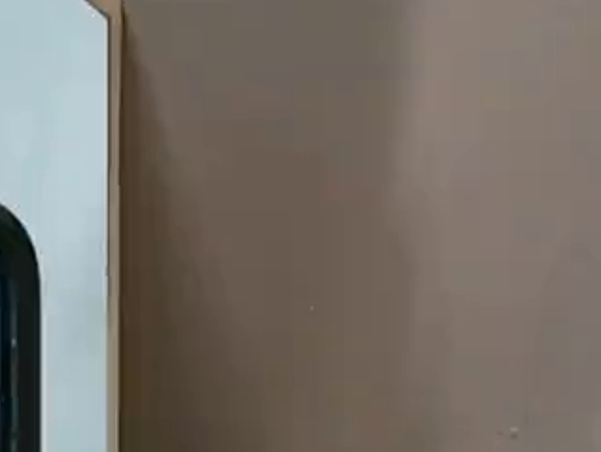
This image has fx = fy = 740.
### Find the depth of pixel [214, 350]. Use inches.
The z-distance from the camera to pixel [214, 350] is 11.4 in.

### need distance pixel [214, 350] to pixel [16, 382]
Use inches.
A straight line from pixel [214, 350] to pixel [16, 382] would be 6.8 in long.

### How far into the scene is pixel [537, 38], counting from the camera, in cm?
The estimated depth of pixel [537, 38] from the camera is 27.9 cm.

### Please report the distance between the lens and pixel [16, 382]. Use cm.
The estimated depth of pixel [16, 382] from the camera is 12.0 cm.

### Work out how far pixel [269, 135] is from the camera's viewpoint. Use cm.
The depth of pixel [269, 135] is 28.9 cm.

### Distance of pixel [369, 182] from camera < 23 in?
Yes.

